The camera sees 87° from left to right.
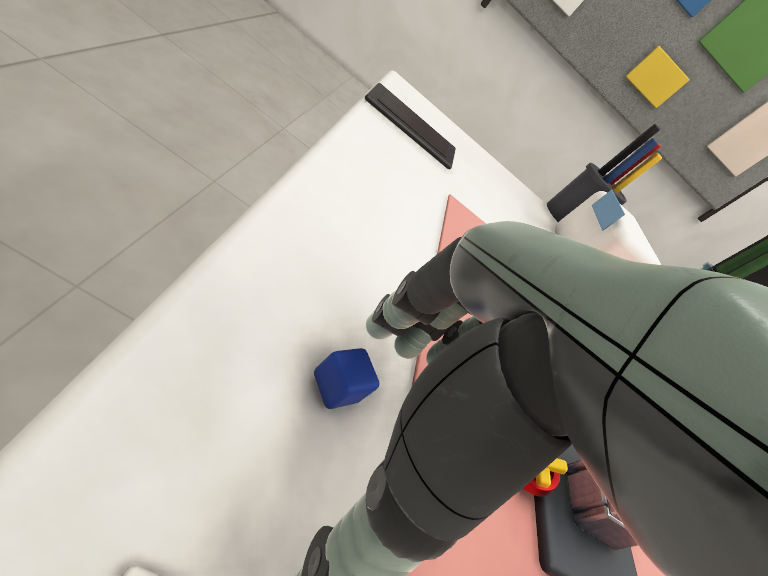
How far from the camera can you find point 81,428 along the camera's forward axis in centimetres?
15.8

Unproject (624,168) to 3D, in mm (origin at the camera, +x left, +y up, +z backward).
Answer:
(-407, 202, -690)

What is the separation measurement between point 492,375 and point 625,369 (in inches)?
1.08

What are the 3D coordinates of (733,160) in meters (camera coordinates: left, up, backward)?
(-2.157, 0.787, -2.515)

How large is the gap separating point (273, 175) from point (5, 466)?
157.9cm

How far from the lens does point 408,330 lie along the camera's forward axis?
0.244m

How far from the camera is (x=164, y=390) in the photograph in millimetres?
184

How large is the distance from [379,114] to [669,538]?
54.7 centimetres

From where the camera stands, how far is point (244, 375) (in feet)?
0.693

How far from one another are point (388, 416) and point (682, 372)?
20.6 cm

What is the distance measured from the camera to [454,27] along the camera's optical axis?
98.21 inches

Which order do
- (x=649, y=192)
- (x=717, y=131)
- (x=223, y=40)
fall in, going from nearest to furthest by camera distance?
(x=223, y=40) → (x=717, y=131) → (x=649, y=192)

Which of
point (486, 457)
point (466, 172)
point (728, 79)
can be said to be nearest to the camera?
point (486, 457)

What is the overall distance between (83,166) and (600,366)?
1404 mm

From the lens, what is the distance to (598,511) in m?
0.266

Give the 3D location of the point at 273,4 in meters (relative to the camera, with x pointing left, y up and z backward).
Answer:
(0.710, 1.823, -2.619)

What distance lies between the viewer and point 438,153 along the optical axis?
56.0 cm

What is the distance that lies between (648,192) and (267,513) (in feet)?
11.024

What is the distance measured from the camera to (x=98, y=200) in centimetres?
108.8

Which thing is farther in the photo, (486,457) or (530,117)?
(530,117)

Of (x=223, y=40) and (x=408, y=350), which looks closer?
(x=408, y=350)

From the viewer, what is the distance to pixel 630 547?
0.985ft
